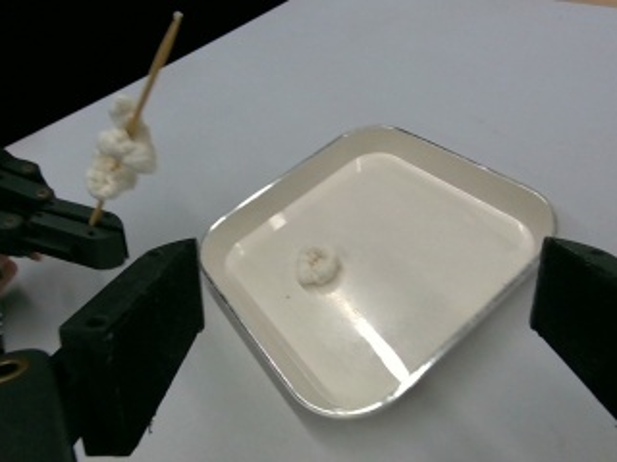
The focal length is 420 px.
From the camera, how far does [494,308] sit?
18.6 cm

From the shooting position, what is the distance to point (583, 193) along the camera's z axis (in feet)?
0.70

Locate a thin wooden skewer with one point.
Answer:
(151, 81)

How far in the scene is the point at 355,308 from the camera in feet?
0.67

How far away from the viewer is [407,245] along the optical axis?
222 millimetres

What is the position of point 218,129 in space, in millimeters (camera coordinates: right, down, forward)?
(-78, -89, 373)

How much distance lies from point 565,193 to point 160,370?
0.723 ft

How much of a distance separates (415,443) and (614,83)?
0.864 ft

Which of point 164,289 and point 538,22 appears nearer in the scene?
point 164,289

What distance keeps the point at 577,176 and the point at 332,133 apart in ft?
0.55

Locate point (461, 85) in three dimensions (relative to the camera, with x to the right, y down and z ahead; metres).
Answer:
(0.117, -0.111, 0.314)

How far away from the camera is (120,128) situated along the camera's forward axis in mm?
159

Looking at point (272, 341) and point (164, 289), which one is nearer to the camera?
point (164, 289)

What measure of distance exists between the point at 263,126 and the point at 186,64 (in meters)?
0.21

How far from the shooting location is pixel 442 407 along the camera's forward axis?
16.5cm

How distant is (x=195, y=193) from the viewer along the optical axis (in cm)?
31.7

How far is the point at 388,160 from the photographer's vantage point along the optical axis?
0.28 m

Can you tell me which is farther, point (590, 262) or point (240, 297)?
point (240, 297)
